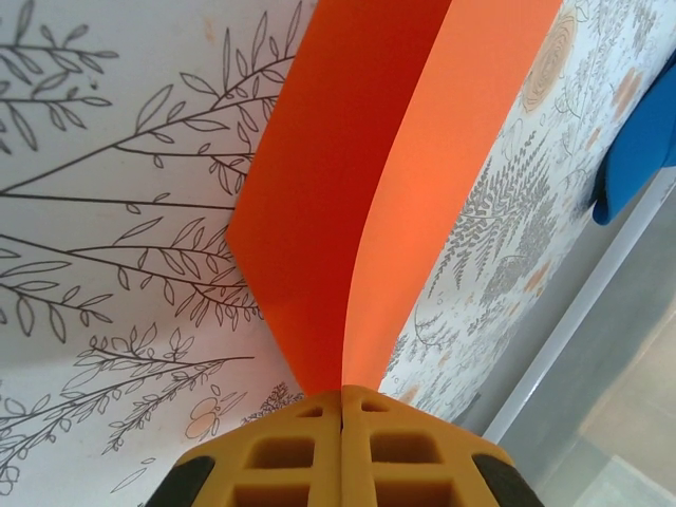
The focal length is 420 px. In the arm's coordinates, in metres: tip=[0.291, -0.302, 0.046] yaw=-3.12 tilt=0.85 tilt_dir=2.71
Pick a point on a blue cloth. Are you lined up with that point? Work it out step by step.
Blue cloth: at (644, 147)
Where the gripper would land if lowered straight down: (243, 318)
Error right in the picture ≈ 0.421 m
Error up in the picture ≈ -0.121 m, ignoring height (the point only appears above the landing spot because of the viewpoint)
Picture right, in the arm's axes = (cos(yaw), sin(yaw)) = (cos(-3.12), sin(-3.12)) = (-1.000, -0.022)
Picture up, in the arm's axes = (-sin(yaw), cos(yaw)) = (0.022, -1.000)
Move = error right × picture right + error up × picture up = 0.421 × (-1.000, -0.022) + (-0.121) × (0.022, -1.000) = (-0.424, 0.112) m
Goal = tip + move = (0.291, -0.302) + (-0.424, 0.112) = (-0.133, -0.190) m
Length of the move = √((-0.424)² + 0.112²) = 0.439 m
Lined up (within 0.02 m)? 0.439 ≥ 0.02, so no
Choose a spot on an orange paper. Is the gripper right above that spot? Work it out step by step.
Orange paper: at (399, 90)
Where the gripper would land if lowered straight down: (243, 318)
Error right in the picture ≈ 0.029 m
Error up in the picture ≈ 0.059 m
Picture right, in the arm's axes = (cos(yaw), sin(yaw)) = (cos(-3.12), sin(-3.12)) = (-1.000, -0.022)
Picture up, in the arm's axes = (-sin(yaw), cos(yaw)) = (0.022, -1.000)
Move = error right × picture right + error up × picture up = 0.029 × (-1.000, -0.022) + 0.059 × (0.022, -1.000) = (-0.028, -0.060) m
Goal = tip + move = (0.291, -0.302) + (-0.028, -0.060) = (0.263, -0.362) m
Length of the move = √((-0.028)² + (-0.060)²) = 0.066 m
Lined up (within 0.02 m)? 0.066 ≥ 0.02, so no
